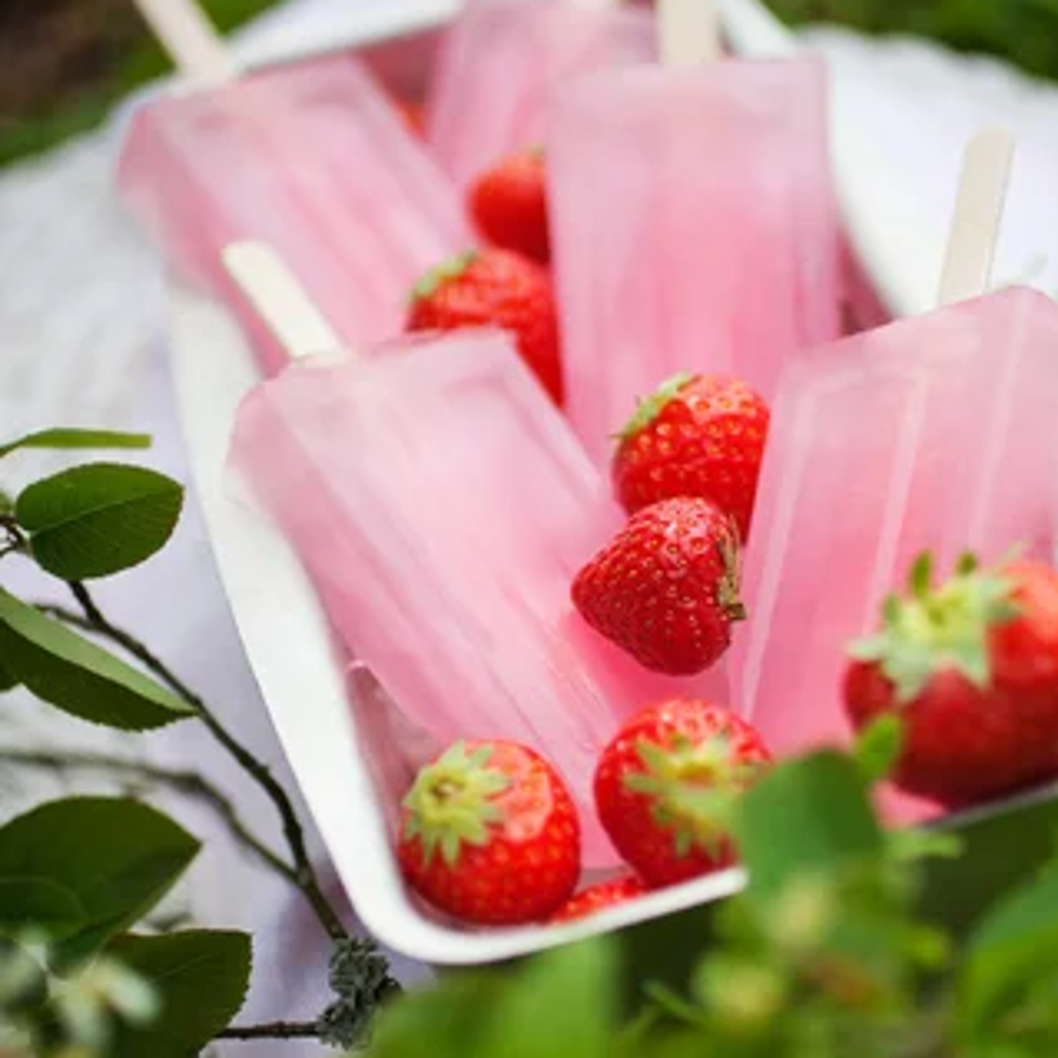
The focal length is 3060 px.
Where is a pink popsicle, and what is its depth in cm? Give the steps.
Pixel: (903, 482)
Opposite edges: (734, 701), (1053, 303)
Span in pixels = √((1053 - 734)² + (701 - 303)²) = 510 px
Physical span ≈ 9.7 cm
Depth = focal length · physical span / span in pixels = 3060 · 9.7 / 510 = 58.2 cm
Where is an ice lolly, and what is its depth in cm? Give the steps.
Pixel: (442, 532)
Opposite edges: (250, 247), (608, 857)
Span in pixels = √((608 - 250)² + (857 - 247)²) = 707 px
Physical span ≈ 14.3 cm
Depth = focal length · physical span / span in pixels = 3060 · 14.3 / 707 = 61.9 cm
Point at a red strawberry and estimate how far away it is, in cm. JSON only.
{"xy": [983, 678], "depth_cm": 52.1}
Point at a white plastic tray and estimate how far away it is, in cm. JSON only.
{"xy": [310, 641], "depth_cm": 60.7}
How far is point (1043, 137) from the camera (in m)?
0.858
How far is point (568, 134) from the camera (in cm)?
68.2
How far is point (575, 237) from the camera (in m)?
0.679
